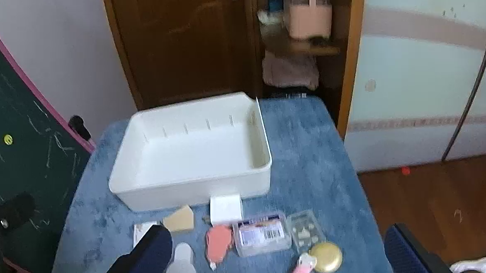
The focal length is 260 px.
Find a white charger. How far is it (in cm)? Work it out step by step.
Position in the image: (227, 208)
Opposite edges: (209, 212), (242, 207)
Span in the image = sqrt((242 - 209)**2 + (212 - 207)**2) = 33 px
Real span ~ 5.7 cm
Depth = focal length * real span / span in the image = 260 * 5.7 / 33 = 44.9 cm
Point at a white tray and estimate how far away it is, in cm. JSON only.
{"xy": [193, 191], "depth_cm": 42.2}
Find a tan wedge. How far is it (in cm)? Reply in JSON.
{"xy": [180, 219], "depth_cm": 41.6}
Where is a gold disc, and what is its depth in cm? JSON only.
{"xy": [327, 257], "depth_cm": 36.4}
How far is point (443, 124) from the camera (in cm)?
115.9
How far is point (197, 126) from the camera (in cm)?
60.3
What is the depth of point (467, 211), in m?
1.12
